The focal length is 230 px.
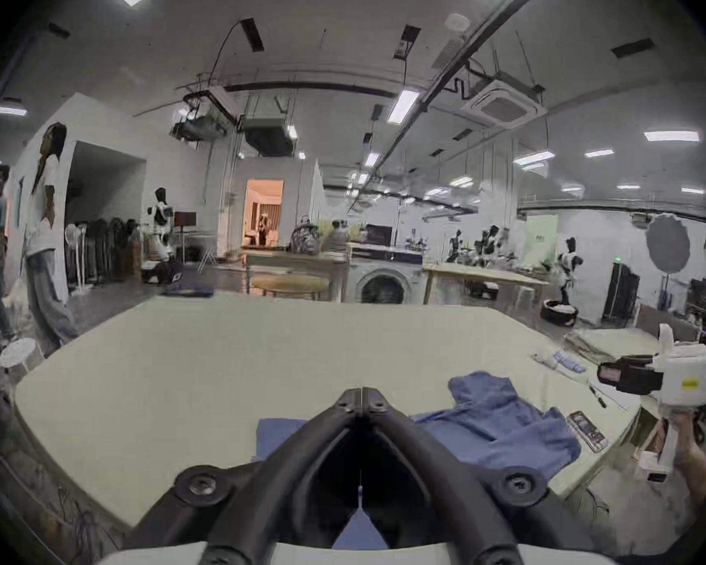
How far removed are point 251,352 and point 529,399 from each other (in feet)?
2.70

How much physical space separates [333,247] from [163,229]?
4294mm

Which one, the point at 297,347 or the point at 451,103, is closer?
the point at 297,347

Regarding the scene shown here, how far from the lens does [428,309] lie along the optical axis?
1.26 m

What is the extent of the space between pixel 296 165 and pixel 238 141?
1.92 m

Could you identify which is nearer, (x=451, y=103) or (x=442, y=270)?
(x=442, y=270)

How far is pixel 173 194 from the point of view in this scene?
13.608 feet

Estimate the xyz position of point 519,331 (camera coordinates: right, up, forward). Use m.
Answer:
(0.867, -0.252, 0.973)

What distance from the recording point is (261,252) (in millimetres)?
1789

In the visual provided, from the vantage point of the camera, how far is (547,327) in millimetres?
2995

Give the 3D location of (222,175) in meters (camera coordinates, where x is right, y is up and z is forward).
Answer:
(-3.491, 2.882, 5.107)

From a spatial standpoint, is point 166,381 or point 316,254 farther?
point 316,254

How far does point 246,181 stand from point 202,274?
337.4 cm

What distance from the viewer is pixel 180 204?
447.1 centimetres

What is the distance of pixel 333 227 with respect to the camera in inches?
255.34

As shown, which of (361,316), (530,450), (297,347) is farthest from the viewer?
(361,316)

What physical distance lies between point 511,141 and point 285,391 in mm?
8742

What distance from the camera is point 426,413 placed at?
45.1 centimetres

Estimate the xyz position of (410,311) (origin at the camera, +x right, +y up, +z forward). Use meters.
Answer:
(0.310, -0.156, 1.197)

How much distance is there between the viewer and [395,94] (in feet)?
10.62

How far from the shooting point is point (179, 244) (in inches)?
172.85

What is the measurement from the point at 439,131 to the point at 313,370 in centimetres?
909.0

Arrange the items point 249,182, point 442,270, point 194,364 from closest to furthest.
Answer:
point 194,364, point 442,270, point 249,182
